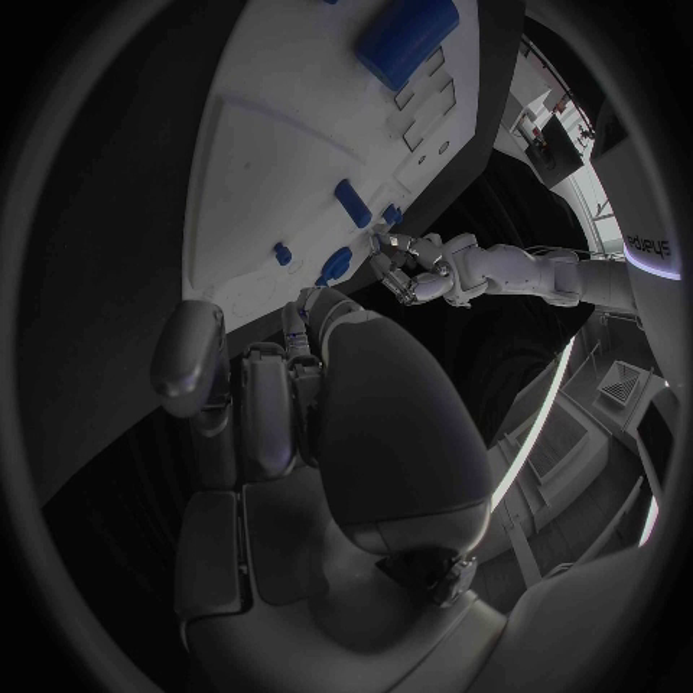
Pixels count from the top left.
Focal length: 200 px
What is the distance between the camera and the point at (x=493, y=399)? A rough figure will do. 42 inches from the camera.
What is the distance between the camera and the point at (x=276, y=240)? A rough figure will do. 6 inches from the camera.
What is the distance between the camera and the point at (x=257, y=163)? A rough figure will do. 3 inches from the camera.
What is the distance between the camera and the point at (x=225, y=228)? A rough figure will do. 4 inches from the camera.
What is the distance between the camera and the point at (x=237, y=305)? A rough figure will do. 8 inches from the camera.
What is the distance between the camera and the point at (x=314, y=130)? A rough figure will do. 4 inches from the camera.
